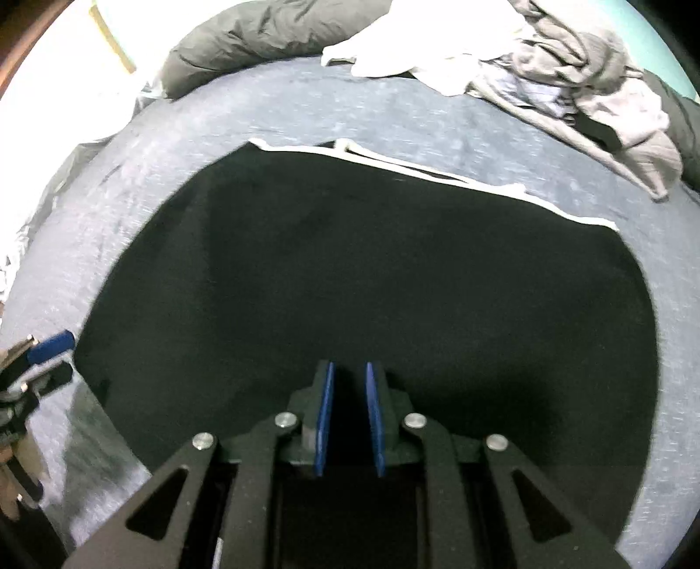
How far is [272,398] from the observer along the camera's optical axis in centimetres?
13.6

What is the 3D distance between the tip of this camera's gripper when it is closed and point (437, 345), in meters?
0.048

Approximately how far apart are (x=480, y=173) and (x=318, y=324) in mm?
203

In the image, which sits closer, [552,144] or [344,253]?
[344,253]

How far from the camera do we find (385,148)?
0.240m

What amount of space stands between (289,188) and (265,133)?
6.28 inches

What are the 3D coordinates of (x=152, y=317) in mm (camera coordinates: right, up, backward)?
(-151, -12, -166)

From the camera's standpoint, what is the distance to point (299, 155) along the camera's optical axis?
8.59 inches

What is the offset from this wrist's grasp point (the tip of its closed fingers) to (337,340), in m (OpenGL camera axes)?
(-0.008, 0.015, -0.017)

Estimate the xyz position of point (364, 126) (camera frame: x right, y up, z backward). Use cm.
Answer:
(1.7, 20.2, -26.4)

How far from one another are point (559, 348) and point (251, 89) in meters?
0.615

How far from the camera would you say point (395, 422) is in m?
0.081

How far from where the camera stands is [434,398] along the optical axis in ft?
0.412

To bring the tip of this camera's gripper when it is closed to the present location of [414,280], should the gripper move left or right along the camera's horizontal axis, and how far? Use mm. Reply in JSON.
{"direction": "right", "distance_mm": 37}

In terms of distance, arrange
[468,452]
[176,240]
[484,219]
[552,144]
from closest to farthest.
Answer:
[468,452], [484,219], [176,240], [552,144]

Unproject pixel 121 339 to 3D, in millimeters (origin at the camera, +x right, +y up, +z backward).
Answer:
(-189, -32, -162)

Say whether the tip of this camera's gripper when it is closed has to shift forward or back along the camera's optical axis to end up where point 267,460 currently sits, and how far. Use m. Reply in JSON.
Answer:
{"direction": "back", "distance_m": 0.067}

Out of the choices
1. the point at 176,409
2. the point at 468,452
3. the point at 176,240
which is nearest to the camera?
the point at 468,452

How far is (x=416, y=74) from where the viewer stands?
321 millimetres

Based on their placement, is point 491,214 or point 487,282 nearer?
point 487,282

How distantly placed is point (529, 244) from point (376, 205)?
0.377ft

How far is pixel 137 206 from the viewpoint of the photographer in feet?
0.890

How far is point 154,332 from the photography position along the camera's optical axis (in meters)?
0.160

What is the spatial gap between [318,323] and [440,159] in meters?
0.196

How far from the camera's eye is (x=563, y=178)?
0.657 feet

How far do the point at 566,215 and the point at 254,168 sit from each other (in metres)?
0.290
